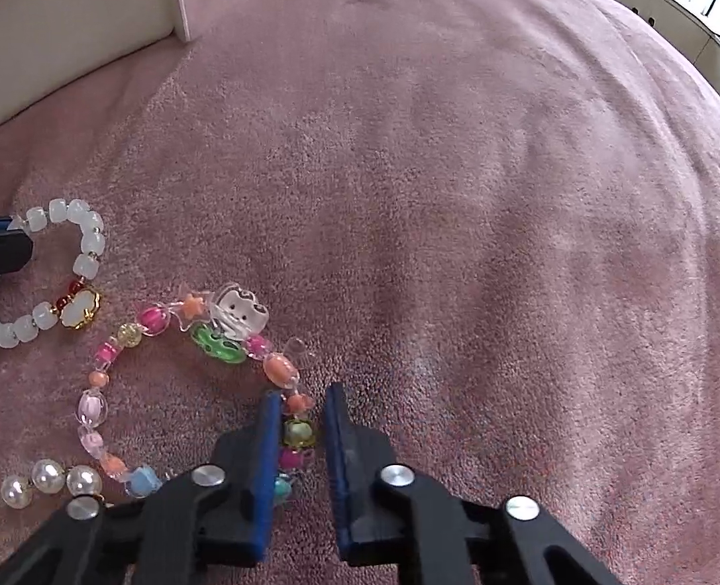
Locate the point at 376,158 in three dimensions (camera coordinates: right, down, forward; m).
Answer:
(0.008, -0.056, 0.165)

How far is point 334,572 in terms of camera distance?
9.8 centimetres

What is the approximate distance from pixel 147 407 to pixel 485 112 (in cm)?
20.2

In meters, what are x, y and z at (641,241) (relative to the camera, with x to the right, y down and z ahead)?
(0.146, -0.026, 0.172)

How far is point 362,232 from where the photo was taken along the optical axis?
148 mm

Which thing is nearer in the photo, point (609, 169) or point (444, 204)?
point (444, 204)

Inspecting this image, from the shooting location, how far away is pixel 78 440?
0.335 ft

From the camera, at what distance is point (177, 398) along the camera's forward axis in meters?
0.114

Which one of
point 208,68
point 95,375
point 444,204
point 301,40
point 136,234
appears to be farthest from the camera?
point 301,40

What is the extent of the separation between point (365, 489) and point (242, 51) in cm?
22.3

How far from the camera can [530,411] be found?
12.5 cm

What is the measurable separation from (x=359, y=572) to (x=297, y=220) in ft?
0.396

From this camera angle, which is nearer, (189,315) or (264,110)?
(189,315)

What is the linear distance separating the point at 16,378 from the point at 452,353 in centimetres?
15.7

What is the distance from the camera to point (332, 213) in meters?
0.150

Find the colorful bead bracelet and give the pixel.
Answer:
[146,350]

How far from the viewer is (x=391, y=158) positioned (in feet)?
0.547

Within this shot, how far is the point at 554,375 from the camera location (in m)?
0.132
